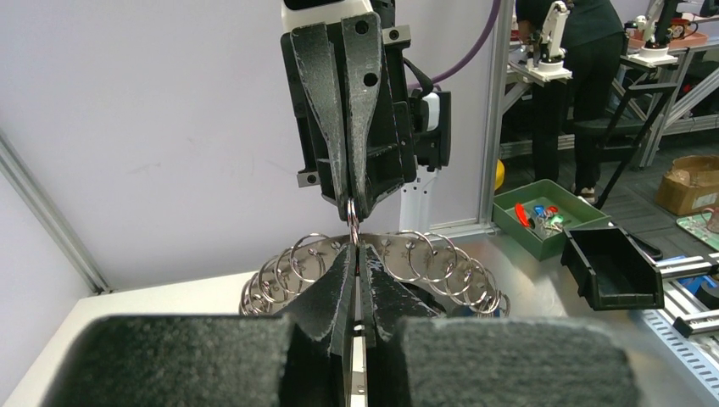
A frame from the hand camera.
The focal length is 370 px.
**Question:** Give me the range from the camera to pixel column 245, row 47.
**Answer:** The camera is 26.9 inches from pixel column 245, row 47.

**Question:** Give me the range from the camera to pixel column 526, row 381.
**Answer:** The camera is 1.2 inches from pixel column 526, row 381.

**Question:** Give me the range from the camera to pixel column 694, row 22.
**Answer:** The camera is 79.2 inches from pixel column 694, row 22.

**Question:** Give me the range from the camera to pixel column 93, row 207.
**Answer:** The camera is 32.6 inches from pixel column 93, row 207.

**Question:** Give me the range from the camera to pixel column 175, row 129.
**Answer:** The camera is 29.6 inches from pixel column 175, row 129.

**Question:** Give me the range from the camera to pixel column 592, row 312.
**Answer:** The camera is 27.4 inches from pixel column 592, row 312.

